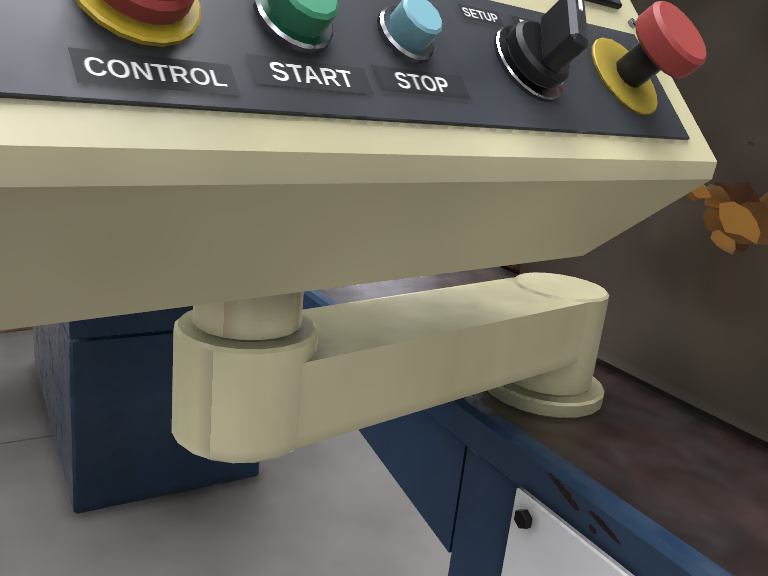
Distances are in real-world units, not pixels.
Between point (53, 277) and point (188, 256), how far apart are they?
4.3 centimetres

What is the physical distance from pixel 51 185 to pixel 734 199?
1.743 feet

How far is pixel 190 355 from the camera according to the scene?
0.362 m

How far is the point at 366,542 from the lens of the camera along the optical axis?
6.476ft

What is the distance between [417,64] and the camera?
0.263m

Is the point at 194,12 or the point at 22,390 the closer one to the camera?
the point at 194,12

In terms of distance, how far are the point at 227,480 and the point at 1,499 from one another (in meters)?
0.633

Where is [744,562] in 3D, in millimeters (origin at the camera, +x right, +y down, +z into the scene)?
(211, 161, 407)

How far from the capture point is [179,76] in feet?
0.640

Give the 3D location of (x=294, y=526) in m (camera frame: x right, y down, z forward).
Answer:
(-0.259, 0.690, 2.010)

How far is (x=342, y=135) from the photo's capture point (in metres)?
0.226

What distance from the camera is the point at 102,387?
188.5 cm

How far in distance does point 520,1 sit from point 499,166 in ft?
0.370

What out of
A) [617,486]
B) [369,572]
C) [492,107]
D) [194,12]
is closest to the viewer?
[194,12]

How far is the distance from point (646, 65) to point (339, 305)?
242 millimetres

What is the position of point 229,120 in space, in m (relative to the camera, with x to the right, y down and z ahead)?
(-0.045, -0.049, 0.202)

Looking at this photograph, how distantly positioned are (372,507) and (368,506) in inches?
0.51

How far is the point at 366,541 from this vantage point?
1978 mm

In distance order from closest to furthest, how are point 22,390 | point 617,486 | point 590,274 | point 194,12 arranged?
point 194,12 < point 617,486 < point 590,274 < point 22,390

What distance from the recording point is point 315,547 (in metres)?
1.930

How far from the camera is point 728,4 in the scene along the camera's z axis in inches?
21.72

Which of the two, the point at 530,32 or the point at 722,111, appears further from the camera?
the point at 722,111

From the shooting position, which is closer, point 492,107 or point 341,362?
point 492,107
